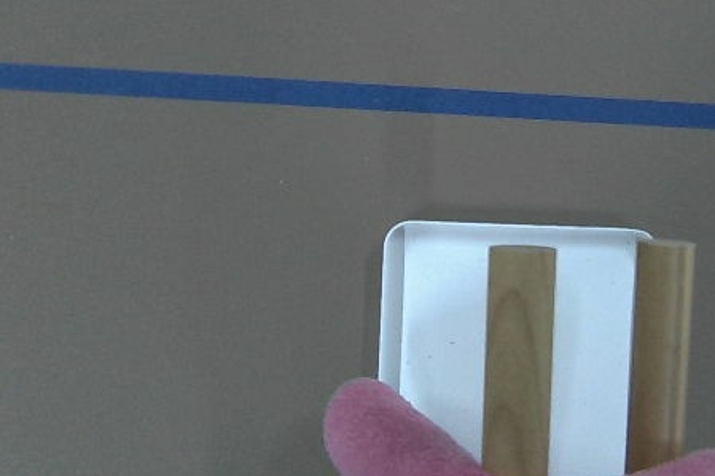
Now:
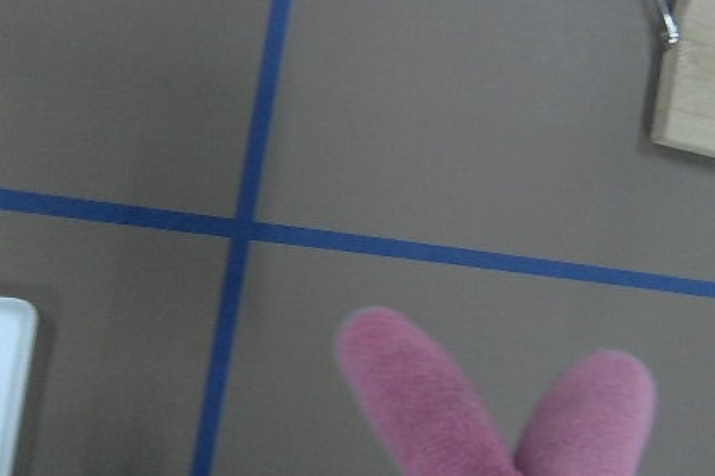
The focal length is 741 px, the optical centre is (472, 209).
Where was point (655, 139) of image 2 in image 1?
out of view
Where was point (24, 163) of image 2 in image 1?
[610, 62]
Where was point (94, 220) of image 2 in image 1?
[693, 127]
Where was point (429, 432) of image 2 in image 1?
moved
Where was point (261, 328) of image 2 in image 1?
out of view
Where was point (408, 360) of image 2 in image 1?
moved
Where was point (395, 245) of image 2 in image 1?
out of view
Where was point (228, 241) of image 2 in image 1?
out of view
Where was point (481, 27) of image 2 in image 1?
out of view
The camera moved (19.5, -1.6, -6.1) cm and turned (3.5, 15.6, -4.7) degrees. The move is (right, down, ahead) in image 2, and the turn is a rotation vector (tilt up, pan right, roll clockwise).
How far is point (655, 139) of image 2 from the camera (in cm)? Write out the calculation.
In image 1: out of view, so can't triangulate
Depth by eye ~ 46.9 cm
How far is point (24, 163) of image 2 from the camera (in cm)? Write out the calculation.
In image 1: (610, 62)
Lens distortion: small
Without the rotation = (610, 62) rotated by (-3.5, -15.6, 4.7) degrees = (416, 114)
Disparity in x = 416 - 24 = 392 px
Pixels from centre = 416 - 472 = -56 px
Depth = (focal length * move right - pixels from centre * move ahead) / disparity = (741 * 19.5 - (-56) * (-6.1)) / 392 = (14449.5 - 341.6) / 392 = 14107.9 / 392 = 36.0 cm
